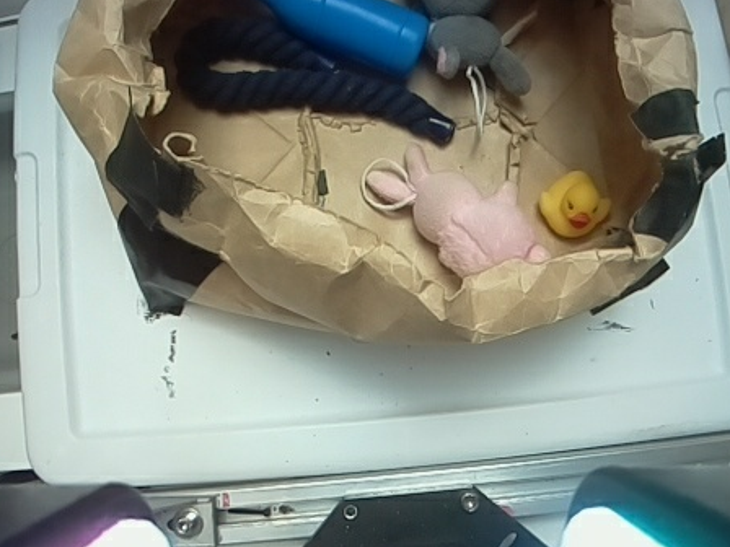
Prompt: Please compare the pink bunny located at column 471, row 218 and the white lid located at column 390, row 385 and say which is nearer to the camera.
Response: the pink bunny

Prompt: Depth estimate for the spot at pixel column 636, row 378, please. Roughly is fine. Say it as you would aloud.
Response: thirty-one centimetres

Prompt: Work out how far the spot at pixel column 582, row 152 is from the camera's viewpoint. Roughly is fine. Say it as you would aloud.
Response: thirty centimetres

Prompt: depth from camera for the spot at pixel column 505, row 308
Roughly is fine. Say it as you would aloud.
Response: twenty centimetres

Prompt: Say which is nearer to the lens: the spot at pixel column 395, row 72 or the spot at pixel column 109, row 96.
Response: the spot at pixel column 109, row 96

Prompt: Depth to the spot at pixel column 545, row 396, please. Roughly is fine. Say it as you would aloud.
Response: thirty centimetres

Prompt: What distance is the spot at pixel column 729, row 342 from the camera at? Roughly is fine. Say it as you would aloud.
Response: thirty-one centimetres

